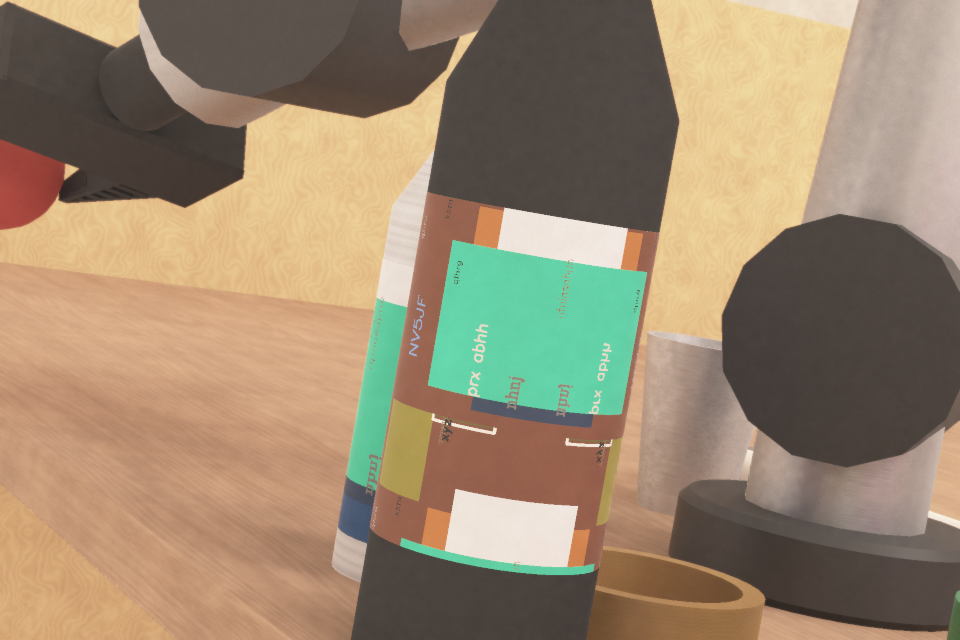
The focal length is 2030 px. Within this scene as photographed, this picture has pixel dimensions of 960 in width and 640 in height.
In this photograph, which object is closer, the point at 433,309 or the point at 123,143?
the point at 433,309

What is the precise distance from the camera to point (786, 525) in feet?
2.763

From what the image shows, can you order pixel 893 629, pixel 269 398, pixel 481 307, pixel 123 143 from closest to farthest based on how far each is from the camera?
pixel 481 307 < pixel 893 629 < pixel 123 143 < pixel 269 398

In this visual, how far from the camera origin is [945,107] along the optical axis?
84.2 centimetres

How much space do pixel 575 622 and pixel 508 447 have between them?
0.065 meters

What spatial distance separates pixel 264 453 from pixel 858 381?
0.318m

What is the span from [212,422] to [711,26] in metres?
1.129

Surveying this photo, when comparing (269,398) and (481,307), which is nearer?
(481,307)

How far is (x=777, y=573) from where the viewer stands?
84.0 centimetres

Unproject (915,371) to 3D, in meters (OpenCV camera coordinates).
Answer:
(0.178, 0.021, 0.830)

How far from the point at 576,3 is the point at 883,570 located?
32.1cm

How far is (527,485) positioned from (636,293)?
70 mm

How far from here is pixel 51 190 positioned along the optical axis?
1.047 meters

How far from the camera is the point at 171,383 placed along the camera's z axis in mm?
1202

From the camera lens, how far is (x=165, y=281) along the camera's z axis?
1853 mm

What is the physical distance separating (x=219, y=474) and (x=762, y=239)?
1301 millimetres

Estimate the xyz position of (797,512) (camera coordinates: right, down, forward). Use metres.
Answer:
(0.136, 0.082, 0.865)

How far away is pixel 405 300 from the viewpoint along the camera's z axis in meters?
0.749

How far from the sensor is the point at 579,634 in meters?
0.647

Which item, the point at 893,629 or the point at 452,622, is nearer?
the point at 452,622

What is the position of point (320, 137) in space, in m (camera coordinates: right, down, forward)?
(-0.150, -0.171, 1.902)

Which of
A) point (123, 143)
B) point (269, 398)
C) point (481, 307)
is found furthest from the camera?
point (269, 398)

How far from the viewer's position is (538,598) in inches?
24.76
